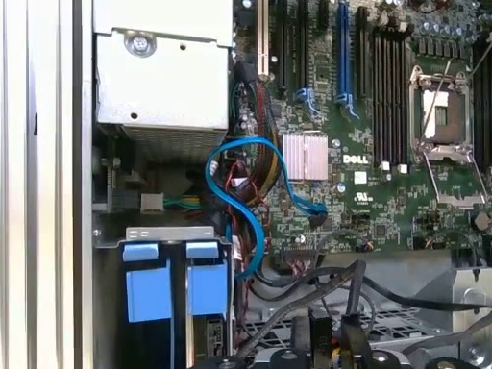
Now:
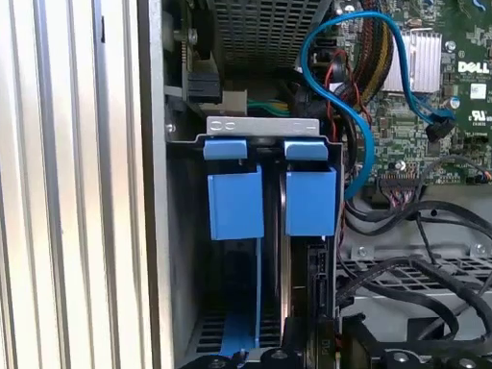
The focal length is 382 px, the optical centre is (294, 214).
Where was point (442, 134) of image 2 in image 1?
[319, 222]
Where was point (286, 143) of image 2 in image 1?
[188, 245]
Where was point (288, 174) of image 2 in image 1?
[189, 268]
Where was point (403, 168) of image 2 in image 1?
[302, 241]
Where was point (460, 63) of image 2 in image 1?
[345, 156]
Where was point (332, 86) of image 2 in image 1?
[237, 180]
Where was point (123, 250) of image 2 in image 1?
[48, 323]
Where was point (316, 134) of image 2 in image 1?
[211, 237]
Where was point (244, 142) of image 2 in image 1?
[156, 246]
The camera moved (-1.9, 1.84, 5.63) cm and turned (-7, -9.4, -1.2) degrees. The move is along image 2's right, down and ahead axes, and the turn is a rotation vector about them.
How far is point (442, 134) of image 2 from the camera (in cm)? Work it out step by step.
Match in image 1: (319, 222)
Lens distortion: small
Without the rotation = (319, 222) rotated by (7, 9.4, 1.2) degrees = (384, 176)
Shift in x = 384 − 442 = -58 px
Pixels from centre = 384 − 294 = 90 px
Depth = (focal length × move right − pixels from centre × move ahead) ÷ shift = (382 × (-1.9) − 90 × 5.63) ÷ (-58) = (-725.8 − 506.7) ÷ (-58) = -1232.5 ÷ (-58) = 21.2 cm
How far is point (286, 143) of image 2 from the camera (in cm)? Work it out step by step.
Match in image 1: (188, 245)
Lens distortion: small
Without the rotation = (188, 245) rotated by (7, 9.4, 1.2) degrees = (253, 196)
Shift in y = 196 − 143 = 53 px
Pixels from centre = 196 − 214 = -18 px
Depth = (focal length × move down − pixels from centre × move ahead) ÷ shift = (382 × 1.84 − (-18) × 5.63) ÷ 53 = (702.88 − (-101.34)) ÷ 53 = 804.22 ÷ 53 = 15.2 cm
